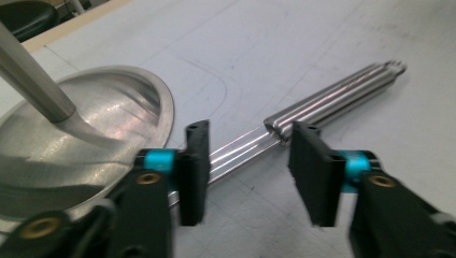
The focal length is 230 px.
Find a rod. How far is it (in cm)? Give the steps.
Position in the image: (23, 72)
Endpoints: (15, 87), (39, 66)
Size in the image = sqrt((39 - 15)^2 + (87 - 66)^2) = 32 px
Real size ≈ 1.8 cm
Distance from the camera = focal length * real size / size in the image = 230 * 1.8 / 32 = 12.9 cm
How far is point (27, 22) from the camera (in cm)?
78.6
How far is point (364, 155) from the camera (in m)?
0.08
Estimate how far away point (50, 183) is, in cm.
14.3
